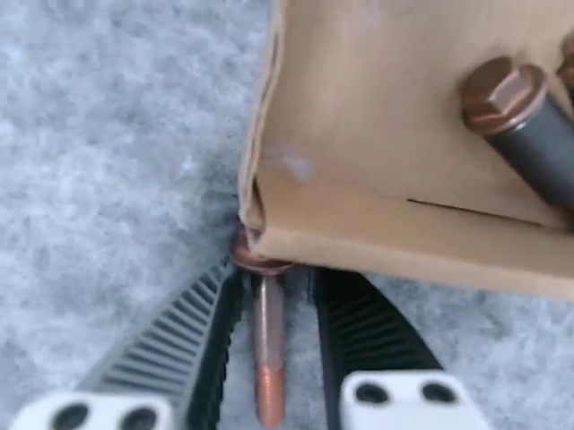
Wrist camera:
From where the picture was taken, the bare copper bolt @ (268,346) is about 0.12 metres away.
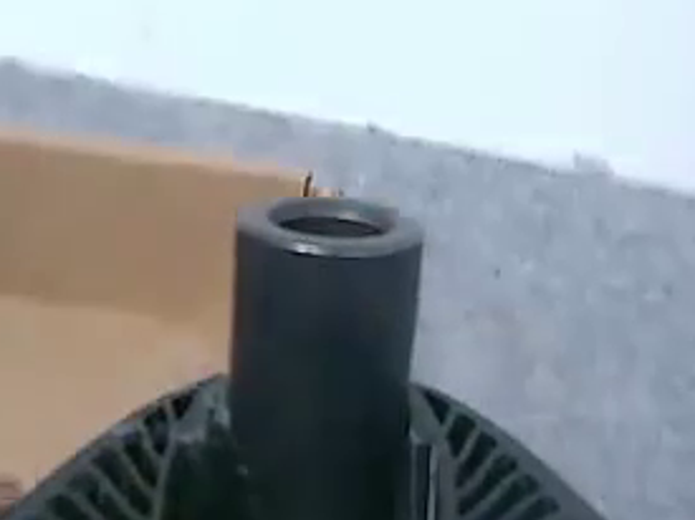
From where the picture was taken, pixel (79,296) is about 0.27 metres away.
